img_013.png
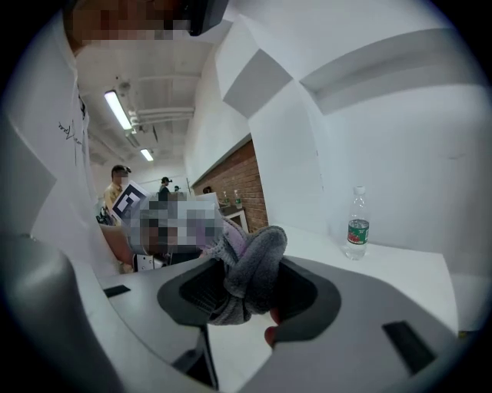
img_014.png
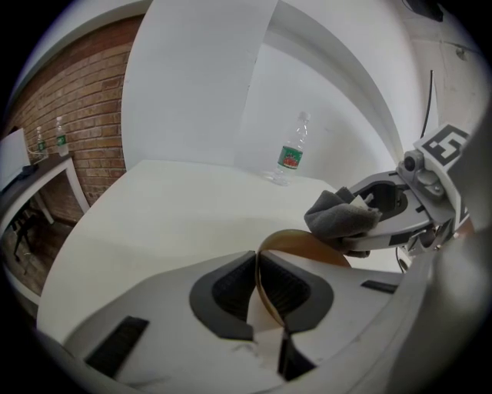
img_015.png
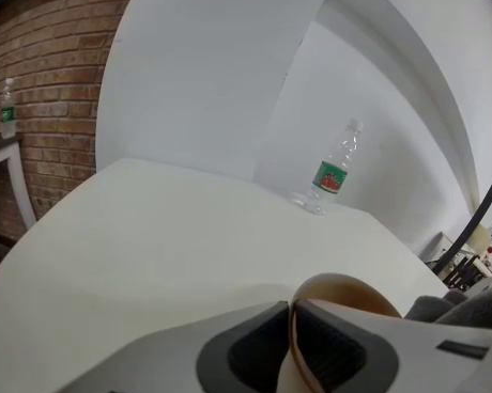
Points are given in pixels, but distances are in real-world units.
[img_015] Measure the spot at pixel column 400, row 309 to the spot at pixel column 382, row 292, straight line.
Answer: ~1.6 in
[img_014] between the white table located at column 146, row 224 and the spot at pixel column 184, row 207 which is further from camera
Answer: the spot at pixel column 184, row 207
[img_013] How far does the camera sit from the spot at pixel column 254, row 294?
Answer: ~3.1 in
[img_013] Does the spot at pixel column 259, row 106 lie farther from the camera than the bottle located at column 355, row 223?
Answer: yep
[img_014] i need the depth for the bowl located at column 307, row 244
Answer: ~5.7 in
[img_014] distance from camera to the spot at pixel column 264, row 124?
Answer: ~19.5 in
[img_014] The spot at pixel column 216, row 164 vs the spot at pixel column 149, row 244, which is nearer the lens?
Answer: the spot at pixel column 149, row 244
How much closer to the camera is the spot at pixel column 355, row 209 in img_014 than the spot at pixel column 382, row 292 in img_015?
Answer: 3.0 in
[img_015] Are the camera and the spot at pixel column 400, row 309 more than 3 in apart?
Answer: yep
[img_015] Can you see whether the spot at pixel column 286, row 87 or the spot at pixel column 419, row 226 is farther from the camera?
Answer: the spot at pixel column 419, row 226
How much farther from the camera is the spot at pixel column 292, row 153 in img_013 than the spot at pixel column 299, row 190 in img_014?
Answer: 5.0 in
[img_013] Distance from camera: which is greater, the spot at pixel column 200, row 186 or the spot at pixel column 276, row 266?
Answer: the spot at pixel column 200, row 186
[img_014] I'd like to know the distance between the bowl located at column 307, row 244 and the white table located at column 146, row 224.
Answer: ~9.3 in
